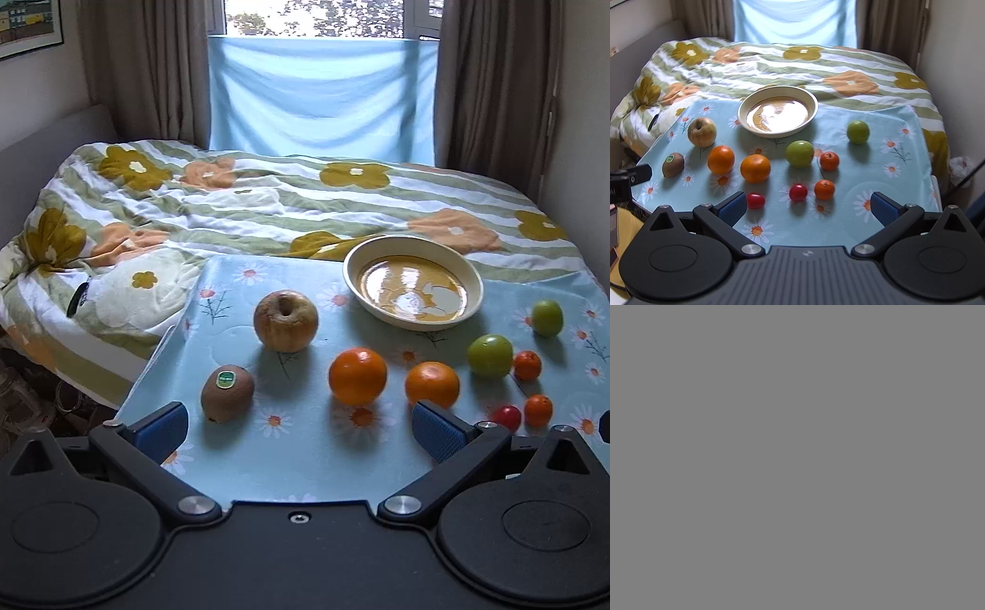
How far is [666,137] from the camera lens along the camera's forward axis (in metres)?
0.44

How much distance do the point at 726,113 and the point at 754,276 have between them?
52.9 cm

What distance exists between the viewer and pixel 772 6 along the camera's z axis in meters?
1.32

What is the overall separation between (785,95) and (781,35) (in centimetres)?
133.4

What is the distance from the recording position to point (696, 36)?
4.635 ft

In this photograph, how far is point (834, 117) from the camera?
48.2cm

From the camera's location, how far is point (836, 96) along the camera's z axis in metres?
0.84

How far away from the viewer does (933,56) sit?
0.96m

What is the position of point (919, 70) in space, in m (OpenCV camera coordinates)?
(0.951, -0.639, 1.187)

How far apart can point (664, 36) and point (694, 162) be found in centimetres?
153.6

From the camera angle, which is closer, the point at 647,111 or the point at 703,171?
the point at 703,171

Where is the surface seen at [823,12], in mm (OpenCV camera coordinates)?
(204, -1180, 1311)

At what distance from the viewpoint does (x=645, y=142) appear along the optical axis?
0.78 metres

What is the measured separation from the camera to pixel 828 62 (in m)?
1.07

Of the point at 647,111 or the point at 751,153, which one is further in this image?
the point at 647,111

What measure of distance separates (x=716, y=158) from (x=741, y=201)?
0.863ft

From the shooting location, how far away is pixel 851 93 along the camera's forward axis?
0.85m

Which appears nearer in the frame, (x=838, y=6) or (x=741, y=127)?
(x=741, y=127)

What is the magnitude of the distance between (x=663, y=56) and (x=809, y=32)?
1225 millimetres

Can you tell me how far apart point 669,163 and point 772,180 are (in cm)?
23.9

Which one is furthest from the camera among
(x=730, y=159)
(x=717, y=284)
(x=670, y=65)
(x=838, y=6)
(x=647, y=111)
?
(x=838, y=6)

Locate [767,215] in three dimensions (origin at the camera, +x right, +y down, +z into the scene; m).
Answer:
(-0.053, 0.109, 0.322)

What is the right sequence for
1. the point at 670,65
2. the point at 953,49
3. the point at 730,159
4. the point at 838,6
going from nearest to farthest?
1. the point at 730,159
2. the point at 953,49
3. the point at 670,65
4. the point at 838,6
